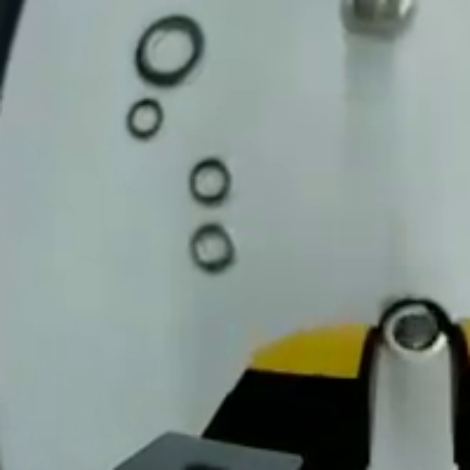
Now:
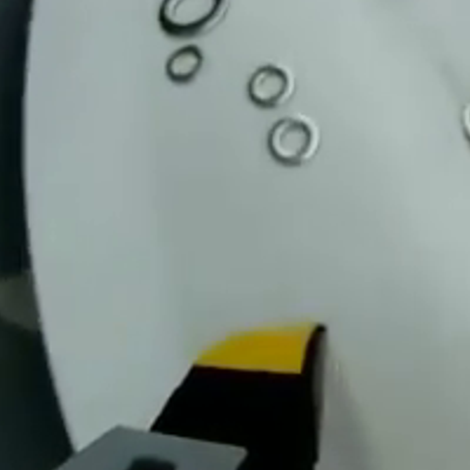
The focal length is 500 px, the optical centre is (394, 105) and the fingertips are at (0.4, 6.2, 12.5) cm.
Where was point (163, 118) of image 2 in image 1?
[111, 173]
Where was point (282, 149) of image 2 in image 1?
[204, 255]
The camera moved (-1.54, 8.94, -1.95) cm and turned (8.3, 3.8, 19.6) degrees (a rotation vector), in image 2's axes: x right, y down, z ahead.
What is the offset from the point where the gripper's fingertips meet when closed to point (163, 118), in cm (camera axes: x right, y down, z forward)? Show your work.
Match in image 1: (111, 173)
Lens distortion: too large to triangulate
Depth by eye ~ 19.0 cm
Right of the camera ~ -9.5 cm
Down from the camera ~ 0.6 cm
From the fingertips = (right, down, depth) - fingertips = (-9.5, 0.6, 19.0) - (0.4, 6.2, 12.5) = (-9.9, -5.6, 6.5) cm
Would the fingertips close on that exact spot? no
